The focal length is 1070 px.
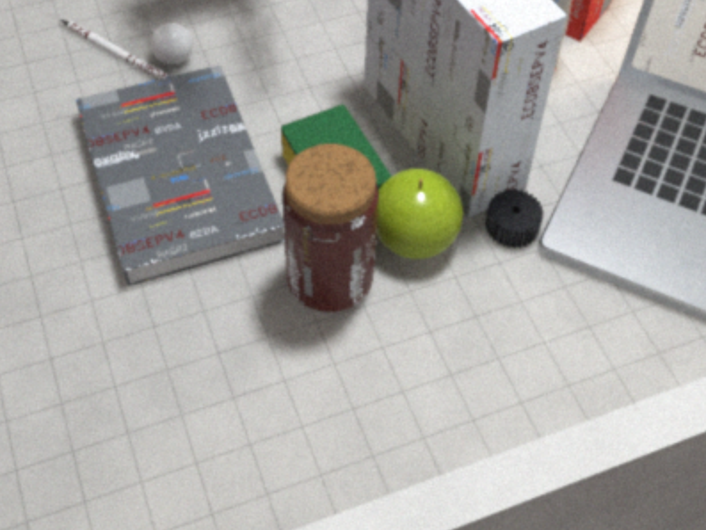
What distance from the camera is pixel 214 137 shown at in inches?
35.45

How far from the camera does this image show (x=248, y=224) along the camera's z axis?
85.0 centimetres

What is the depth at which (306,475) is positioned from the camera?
75.9cm

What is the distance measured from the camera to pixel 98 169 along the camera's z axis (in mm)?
879

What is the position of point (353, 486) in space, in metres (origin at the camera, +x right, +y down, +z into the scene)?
(0.000, 0.152, 0.755)

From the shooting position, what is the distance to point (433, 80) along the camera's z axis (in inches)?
32.87

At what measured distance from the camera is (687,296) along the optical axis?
2.732 feet

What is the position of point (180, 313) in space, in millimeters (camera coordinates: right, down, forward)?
(-132, 37, 829)

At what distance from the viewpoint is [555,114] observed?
3.125 ft

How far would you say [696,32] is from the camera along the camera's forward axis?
917 millimetres

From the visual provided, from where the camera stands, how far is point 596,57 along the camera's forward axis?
3.262ft
